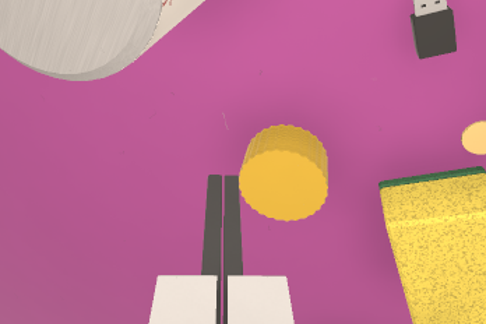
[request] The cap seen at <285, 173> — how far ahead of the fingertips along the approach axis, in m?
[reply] That'd be 0.07 m.
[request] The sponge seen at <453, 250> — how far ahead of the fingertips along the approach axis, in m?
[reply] That'd be 0.03 m.
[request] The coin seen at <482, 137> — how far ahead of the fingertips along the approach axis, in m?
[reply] That'd be 0.07 m.
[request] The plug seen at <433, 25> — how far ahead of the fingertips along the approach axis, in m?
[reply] That'd be 0.07 m.
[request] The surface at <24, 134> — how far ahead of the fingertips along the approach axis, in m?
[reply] That'd be 0.14 m.
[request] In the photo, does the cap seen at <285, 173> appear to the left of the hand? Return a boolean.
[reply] false
